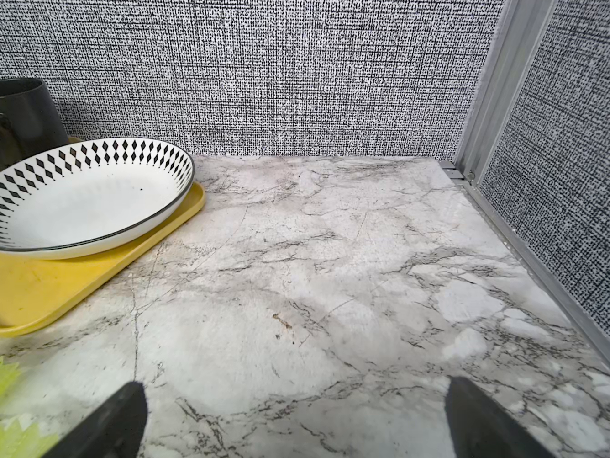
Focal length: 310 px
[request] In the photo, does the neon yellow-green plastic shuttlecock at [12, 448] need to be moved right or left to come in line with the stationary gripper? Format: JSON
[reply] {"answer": "right"}
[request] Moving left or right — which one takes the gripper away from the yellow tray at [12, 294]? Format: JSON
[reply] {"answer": "right"}
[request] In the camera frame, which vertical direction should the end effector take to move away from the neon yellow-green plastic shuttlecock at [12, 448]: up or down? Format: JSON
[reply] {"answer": "up"}
